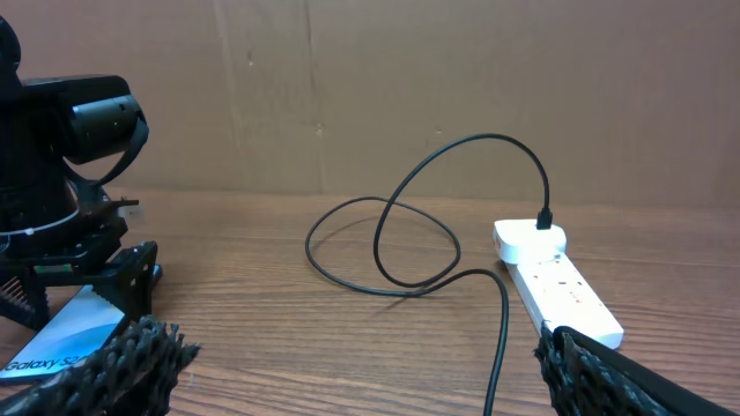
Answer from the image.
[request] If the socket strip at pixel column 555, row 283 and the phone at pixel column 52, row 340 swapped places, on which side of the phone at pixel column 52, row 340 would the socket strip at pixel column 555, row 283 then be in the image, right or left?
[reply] Left.
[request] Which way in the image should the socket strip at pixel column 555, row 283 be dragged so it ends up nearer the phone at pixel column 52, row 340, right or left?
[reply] Left.
